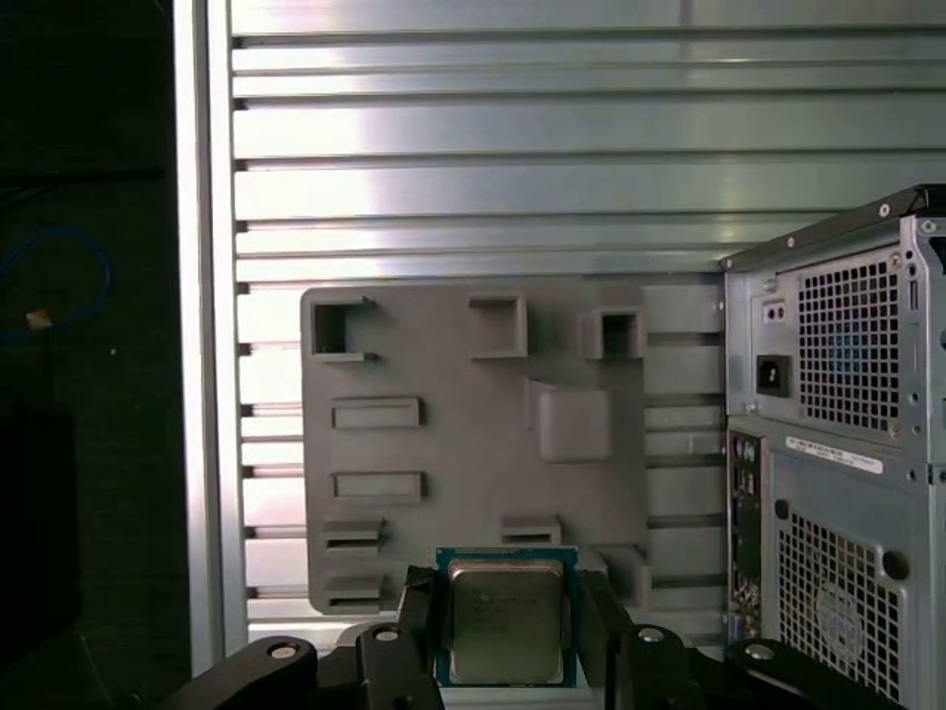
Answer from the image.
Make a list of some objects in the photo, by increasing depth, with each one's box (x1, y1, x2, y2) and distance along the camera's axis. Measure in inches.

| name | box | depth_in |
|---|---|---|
| metal computer case | [721, 185, 946, 709] | 11.2 |
| gray plastic board | [302, 278, 646, 614] | 14.7 |
| blue cable | [0, 228, 112, 343] | 48.4 |

